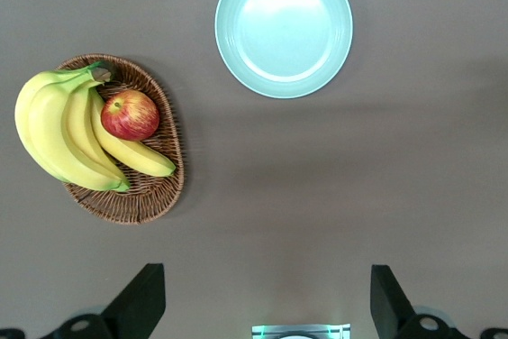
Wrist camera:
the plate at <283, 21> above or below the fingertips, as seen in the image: above
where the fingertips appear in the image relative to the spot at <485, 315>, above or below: above
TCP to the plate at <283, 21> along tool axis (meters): 0.372
